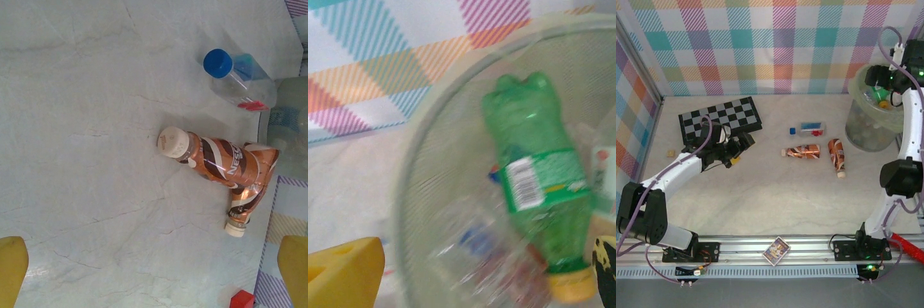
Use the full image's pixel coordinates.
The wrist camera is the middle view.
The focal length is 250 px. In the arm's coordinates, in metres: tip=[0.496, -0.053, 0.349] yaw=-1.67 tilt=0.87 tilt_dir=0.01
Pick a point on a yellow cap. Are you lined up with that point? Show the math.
Yellow cap: pixel (572, 287)
Where the gripper would land, going straight down: (501, 255)
Gap right in the image ≈ 0.042 m
Gap up in the image ≈ -0.019 m
Image right, in the arm's axes = (cos(yaw), sin(yaw)) = (cos(-1.67), sin(-1.67)) = (-0.099, -0.995)
Image up, in the arm's axes = (-sin(yaw), cos(yaw)) = (0.995, -0.099)
Move = gap right × image right + gap up × image up = 0.042 × (-0.099, -0.995) + (-0.019) × (0.995, -0.099) = (-0.023, -0.040) m
Target = tip + move = (0.496, -0.053) + (-0.023, -0.040) = (0.473, -0.093) m
Distance to move = √((-0.023)² + (-0.040)²) = 0.046 m
Lined up (within 0.02 m)? 0.046 ≥ 0.02, so no
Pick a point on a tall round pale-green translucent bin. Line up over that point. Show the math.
Tall round pale-green translucent bin: pixel (419, 192)
Where the gripper would land, going straight down: (501, 255)
Gap right in the image ≈ -0.055 m
Gap up in the image ≈ 0.041 m
Image right, in the arm's axes = (cos(yaw), sin(yaw)) = (cos(-1.67), sin(-1.67)) = (-0.099, -0.995)
Image up, in the arm's axes = (-sin(yaw), cos(yaw)) = (0.995, -0.099)
Move = gap right × image right + gap up × image up = -0.055 × (-0.099, -0.995) + 0.041 × (0.995, -0.099) = (0.046, 0.051) m
Target = tip + move = (0.496, -0.053) + (0.046, 0.051) = (0.542, -0.002) m
Distance to move = √(0.046² + 0.051²) = 0.069 m
Lined up to begin with (within 0.02 m)? 0.069 ≥ 0.02, so no
